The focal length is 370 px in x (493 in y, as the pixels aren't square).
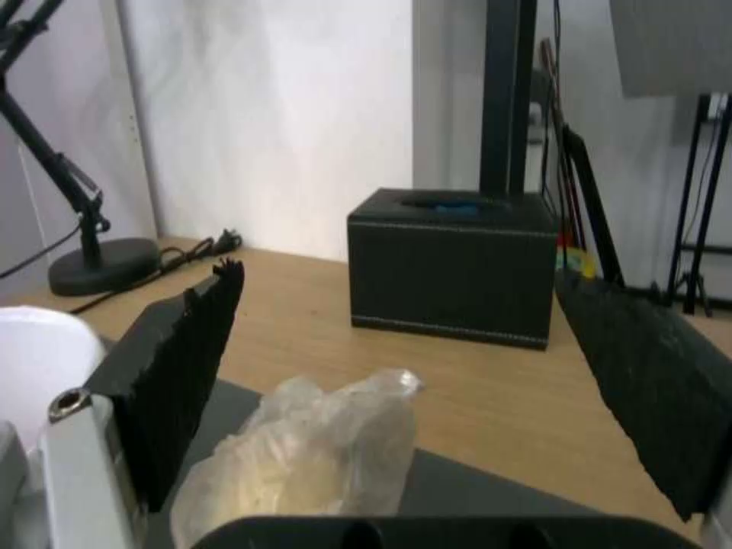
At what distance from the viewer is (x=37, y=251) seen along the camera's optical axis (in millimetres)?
871

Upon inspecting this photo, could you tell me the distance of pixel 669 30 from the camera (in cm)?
122.7

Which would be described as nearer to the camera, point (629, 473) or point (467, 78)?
point (629, 473)

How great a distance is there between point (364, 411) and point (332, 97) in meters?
0.432

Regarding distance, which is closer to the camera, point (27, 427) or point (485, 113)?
point (27, 427)

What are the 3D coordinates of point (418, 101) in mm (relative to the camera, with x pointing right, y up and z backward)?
(68, 176, -507)

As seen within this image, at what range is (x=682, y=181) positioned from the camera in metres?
2.225

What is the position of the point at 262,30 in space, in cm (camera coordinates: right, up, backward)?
(-15.8, 27.1, -55.3)

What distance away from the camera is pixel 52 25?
683 millimetres

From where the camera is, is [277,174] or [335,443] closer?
[335,443]

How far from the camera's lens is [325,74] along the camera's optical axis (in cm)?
52.6

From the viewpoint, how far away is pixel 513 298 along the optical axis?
0.350m

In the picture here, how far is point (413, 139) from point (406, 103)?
37mm

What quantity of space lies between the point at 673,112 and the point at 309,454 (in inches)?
109.98

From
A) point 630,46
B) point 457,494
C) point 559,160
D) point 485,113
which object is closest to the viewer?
point 457,494

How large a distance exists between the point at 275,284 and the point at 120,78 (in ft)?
1.438

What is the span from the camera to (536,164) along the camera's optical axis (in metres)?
1.480

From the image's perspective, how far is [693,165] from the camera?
1936 millimetres

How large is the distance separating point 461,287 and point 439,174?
291mm

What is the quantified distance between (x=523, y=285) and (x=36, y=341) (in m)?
0.371

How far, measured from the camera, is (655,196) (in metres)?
2.302

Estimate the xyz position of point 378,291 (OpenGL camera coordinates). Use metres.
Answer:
(0.010, -0.014, -0.390)

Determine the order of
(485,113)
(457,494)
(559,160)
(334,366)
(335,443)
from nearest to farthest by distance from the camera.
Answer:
(335,443)
(457,494)
(334,366)
(485,113)
(559,160)
